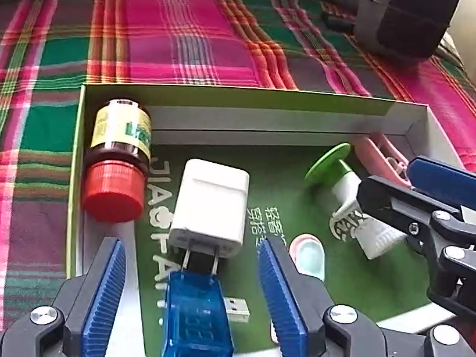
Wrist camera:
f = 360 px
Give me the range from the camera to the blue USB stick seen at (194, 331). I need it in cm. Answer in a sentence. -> The blue USB stick seen at (194, 331) has a depth from the camera of 10.9 centimeters.
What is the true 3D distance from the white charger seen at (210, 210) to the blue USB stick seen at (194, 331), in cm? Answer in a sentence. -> distance from the white charger seen at (210, 210) to the blue USB stick seen at (194, 331) is roughly 6.3 centimeters
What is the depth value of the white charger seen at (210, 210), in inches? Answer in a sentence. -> In camera coordinates, the white charger seen at (210, 210) has a depth of 6.4 inches.
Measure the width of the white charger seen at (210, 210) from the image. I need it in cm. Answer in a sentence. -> The real-world width of the white charger seen at (210, 210) is close to 3.3 centimeters.
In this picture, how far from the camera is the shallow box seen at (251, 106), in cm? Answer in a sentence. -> The shallow box seen at (251, 106) appears at a camera distance of 20.8 centimeters.
